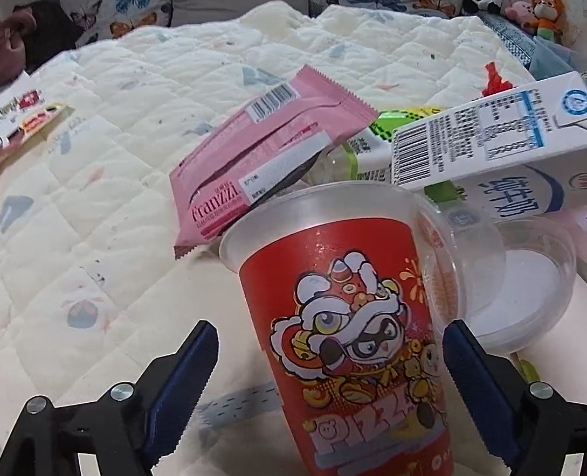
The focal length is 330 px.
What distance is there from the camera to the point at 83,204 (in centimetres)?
22.3

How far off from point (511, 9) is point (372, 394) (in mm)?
1611

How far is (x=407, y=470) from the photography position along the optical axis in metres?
0.084

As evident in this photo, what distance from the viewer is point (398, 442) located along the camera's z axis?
0.286ft

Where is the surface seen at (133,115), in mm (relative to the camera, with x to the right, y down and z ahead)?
(-159, -118, 283)

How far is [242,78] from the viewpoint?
0.311m

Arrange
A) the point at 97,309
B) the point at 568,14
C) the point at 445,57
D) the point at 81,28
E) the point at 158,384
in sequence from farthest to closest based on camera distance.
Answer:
the point at 81,28 > the point at 568,14 > the point at 445,57 > the point at 97,309 > the point at 158,384

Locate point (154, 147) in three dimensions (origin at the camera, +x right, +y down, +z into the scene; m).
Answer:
(-0.118, -0.075, 0.254)

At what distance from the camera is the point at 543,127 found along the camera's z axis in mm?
102

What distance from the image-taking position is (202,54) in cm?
34.7

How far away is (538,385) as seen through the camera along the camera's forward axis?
6.3 centimetres

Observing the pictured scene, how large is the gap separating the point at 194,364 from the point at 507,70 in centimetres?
50.9

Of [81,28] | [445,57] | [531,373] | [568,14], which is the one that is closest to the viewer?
[531,373]

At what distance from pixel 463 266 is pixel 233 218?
113 millimetres

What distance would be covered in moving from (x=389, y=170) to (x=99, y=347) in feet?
0.654

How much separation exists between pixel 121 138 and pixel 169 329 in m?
0.191

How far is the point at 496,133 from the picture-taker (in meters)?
0.119

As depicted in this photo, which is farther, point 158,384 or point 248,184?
point 248,184

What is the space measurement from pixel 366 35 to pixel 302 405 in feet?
1.447

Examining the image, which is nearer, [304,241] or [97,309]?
[304,241]

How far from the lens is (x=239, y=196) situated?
16.8 centimetres

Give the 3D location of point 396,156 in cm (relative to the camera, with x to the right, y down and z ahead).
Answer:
(5.1, -4.1, 15.8)

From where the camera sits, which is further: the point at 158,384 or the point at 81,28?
the point at 81,28
